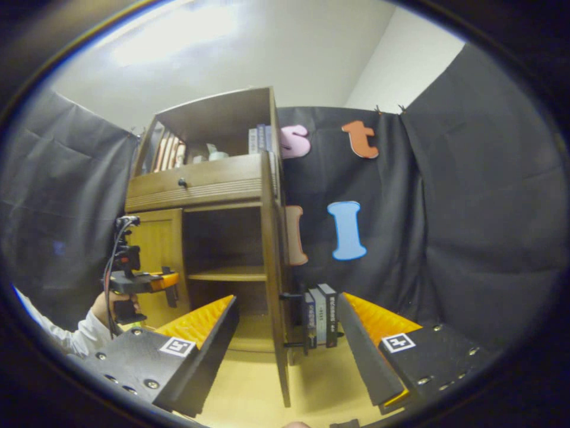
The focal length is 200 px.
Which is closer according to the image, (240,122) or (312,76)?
(240,122)

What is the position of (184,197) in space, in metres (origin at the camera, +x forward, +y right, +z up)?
(0.490, -0.289, 0.057)

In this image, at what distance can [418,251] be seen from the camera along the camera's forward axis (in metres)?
0.691

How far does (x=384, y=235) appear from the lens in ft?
2.517

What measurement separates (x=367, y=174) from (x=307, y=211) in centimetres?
37.3

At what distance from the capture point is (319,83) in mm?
1974

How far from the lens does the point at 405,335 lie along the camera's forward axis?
65 mm

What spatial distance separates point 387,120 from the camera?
90.6cm

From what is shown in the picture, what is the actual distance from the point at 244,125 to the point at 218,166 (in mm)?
520

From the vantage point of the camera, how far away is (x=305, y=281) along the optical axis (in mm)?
807

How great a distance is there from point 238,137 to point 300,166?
384 millimetres

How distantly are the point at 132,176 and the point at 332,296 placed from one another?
860 millimetres

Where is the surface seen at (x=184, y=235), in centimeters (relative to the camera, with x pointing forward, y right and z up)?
(47.1, -27.9, -6.5)

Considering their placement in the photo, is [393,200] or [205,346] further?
[393,200]

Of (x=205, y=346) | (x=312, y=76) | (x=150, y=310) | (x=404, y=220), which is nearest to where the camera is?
(x=205, y=346)

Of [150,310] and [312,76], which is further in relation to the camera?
[312,76]

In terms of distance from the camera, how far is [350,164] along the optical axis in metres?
0.877

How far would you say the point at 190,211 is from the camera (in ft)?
1.615

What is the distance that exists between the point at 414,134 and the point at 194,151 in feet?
4.081

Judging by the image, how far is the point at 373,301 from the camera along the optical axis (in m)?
0.730

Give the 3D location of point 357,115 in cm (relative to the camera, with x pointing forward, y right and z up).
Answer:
(97.7, 45.2, 70.0)

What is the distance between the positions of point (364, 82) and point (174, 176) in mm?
2354

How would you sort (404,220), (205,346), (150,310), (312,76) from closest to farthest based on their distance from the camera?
(205,346) < (150,310) < (404,220) < (312,76)
